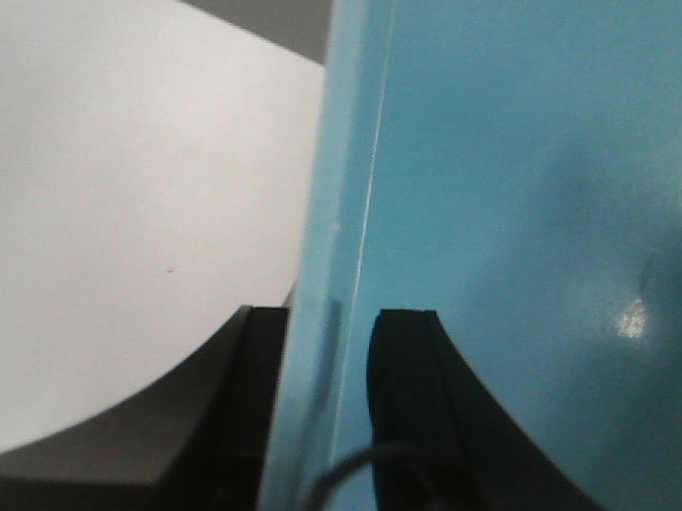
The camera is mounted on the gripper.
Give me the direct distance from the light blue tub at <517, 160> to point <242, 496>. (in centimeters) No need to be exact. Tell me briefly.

Straight-line distance, the light blue tub at <517, 160> to point <242, 496>: 14 centimetres.

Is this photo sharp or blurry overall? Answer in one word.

Blurry

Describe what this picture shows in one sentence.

A close-up view shows two dark gripper fingers on either side of the raised rim of a blue object, with a pale whitish surface to the left.

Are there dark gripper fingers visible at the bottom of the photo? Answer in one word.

Yes

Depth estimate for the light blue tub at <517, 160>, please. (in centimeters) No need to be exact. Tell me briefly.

The z-distance from the camera to the light blue tub at <517, 160> is 17 centimetres.

